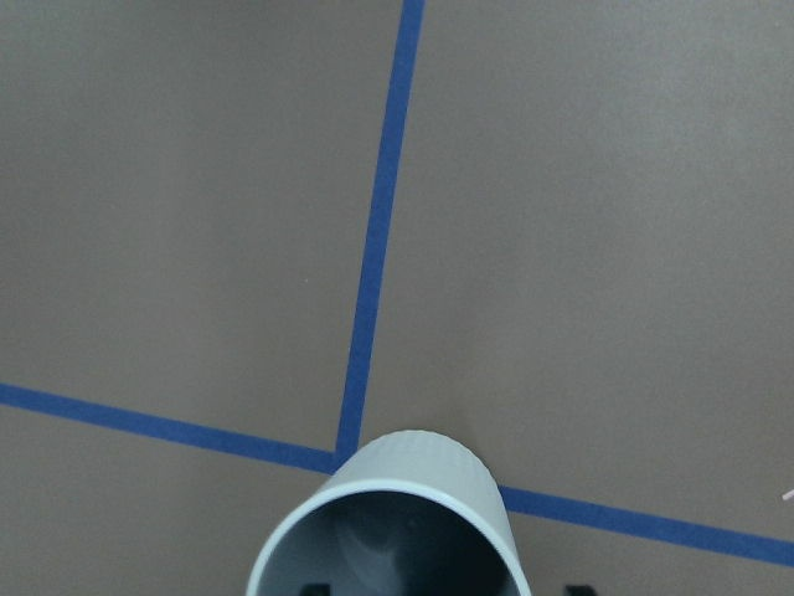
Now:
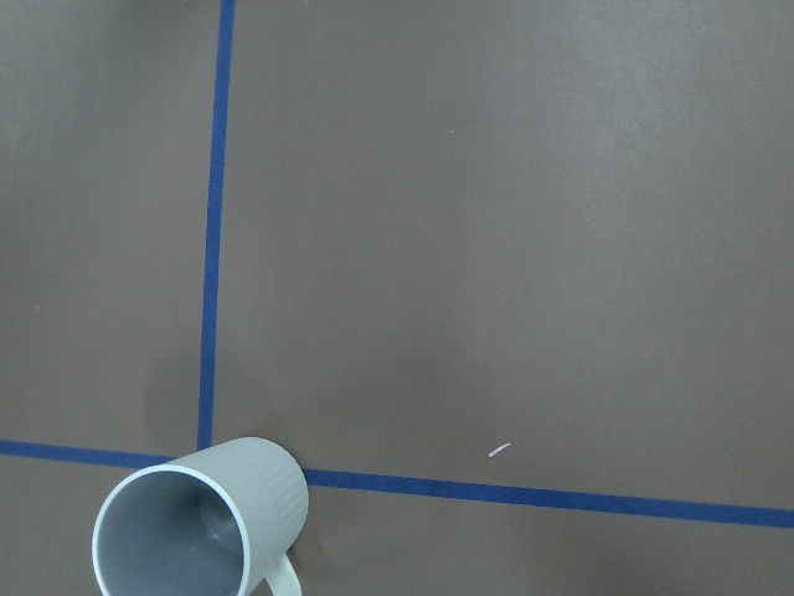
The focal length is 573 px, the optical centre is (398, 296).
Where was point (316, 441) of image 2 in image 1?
[521, 448]
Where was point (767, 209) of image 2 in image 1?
out of view
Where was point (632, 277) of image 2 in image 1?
out of view
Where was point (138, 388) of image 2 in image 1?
[257, 341]
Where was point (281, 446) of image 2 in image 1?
[468, 449]
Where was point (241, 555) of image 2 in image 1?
out of view
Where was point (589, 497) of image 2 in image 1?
out of view
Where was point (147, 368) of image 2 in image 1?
[274, 314]
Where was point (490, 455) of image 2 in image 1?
[784, 498]
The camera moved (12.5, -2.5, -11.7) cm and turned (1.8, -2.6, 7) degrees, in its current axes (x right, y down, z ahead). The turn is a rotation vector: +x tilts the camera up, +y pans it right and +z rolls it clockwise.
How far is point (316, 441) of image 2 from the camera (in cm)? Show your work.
Match in image 1: (521, 448)
Lens distortion: small
Without the rotation = (521, 448) rotated by (-1.8, 2.6, -7) degrees = (569, 451)
Disparity in x = 569 - 316 = 253 px
Pixels from centre = 569 - 398 = 171 px
Depth = (focal length * move right - pixels from centre * move ahead) / disparity = (573 * 12.5 - 171 * (-11.7)) / 253 = (7162.5 - (-2000.7)) / 253 = 9163.2 / 253 = 36.2 cm
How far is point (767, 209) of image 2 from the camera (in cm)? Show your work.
Match in image 1: out of view, so can't triangulate
Estimated depth ≈ 32.6 cm
